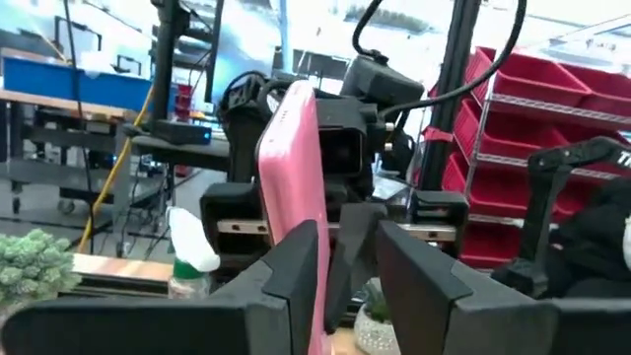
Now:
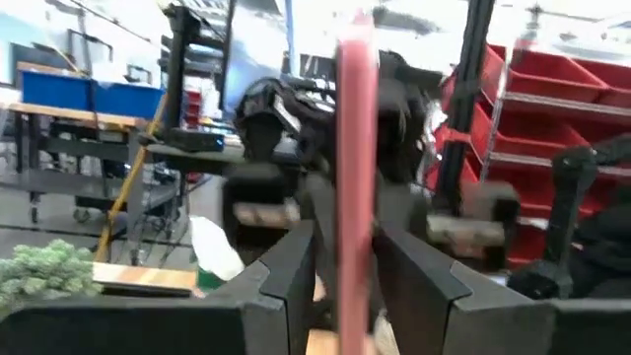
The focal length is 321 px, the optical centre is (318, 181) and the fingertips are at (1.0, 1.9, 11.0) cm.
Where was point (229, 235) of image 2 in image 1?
[209, 234]
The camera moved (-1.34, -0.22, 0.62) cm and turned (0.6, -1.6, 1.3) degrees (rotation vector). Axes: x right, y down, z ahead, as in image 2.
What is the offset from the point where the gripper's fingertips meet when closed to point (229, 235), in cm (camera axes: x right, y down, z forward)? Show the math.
Same point in image 1: (209, 234)
Lens distortion: small
Without the rotation = (209, 234) rotated by (-0.6, 1.6, -1.3) degrees = (220, 239)
Shift in x = 220 - 229 = -9 px, too small to triangulate
Depth ~ 22.7 cm
Right of the camera = (x - centre x) * depth / focal length = (229 - 318) * 22.7 / 321 = -6.3 cm
Down from the camera = (y - centre y) * depth / focal length = (235 - 181) * 22.7 / 321 = 3.8 cm
From the fingertips = (right, down, depth) - fingertips = (-6.3, 3.8, 22.7) - (1.0, 1.9, 11.0) = (-7.3, 1.9, 11.7) cm
Between the fingers? no
